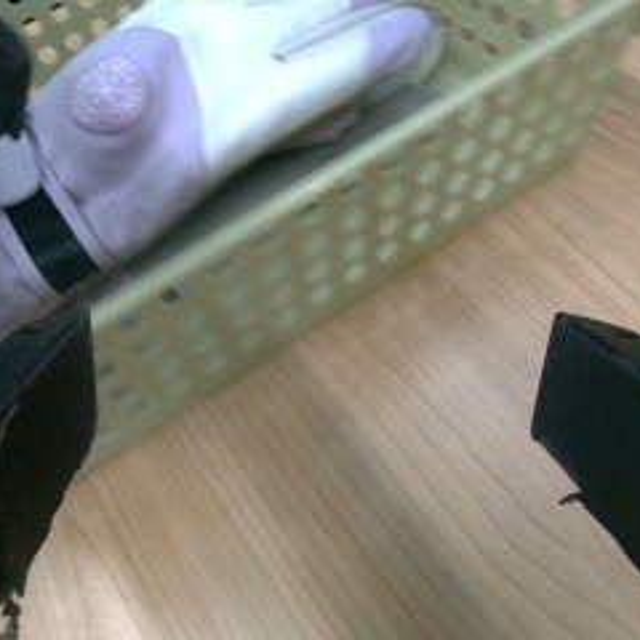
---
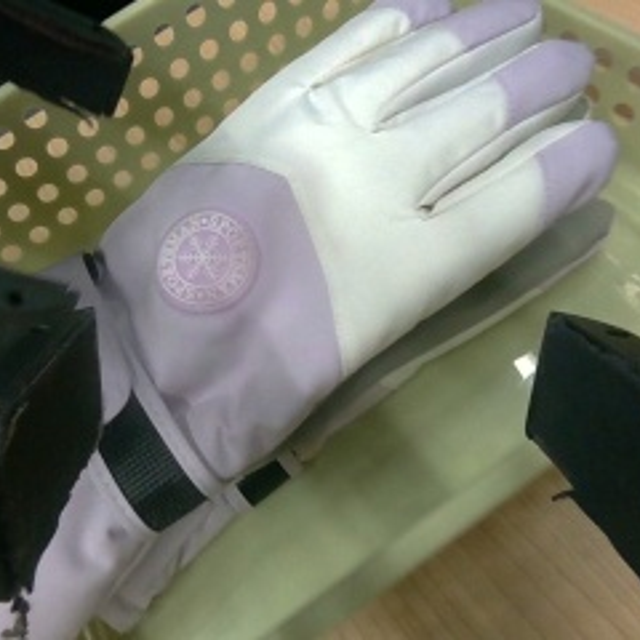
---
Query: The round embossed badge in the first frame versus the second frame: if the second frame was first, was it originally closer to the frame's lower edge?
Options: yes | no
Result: yes
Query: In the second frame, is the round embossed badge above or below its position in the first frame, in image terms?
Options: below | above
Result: below
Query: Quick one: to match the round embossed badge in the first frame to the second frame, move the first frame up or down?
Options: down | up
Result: down
